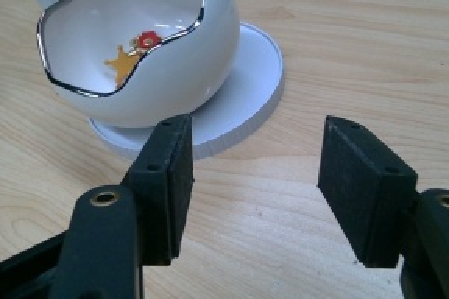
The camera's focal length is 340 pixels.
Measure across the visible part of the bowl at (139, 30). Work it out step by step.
Real span ~ 13.0 cm
Edges: (43, 67), (234, 4)
Span in the image = sqrt((234 - 43)**2 + (67 - 4)**2) = 201 px
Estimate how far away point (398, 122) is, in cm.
22.9
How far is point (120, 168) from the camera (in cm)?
24.6
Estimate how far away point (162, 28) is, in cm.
29.0
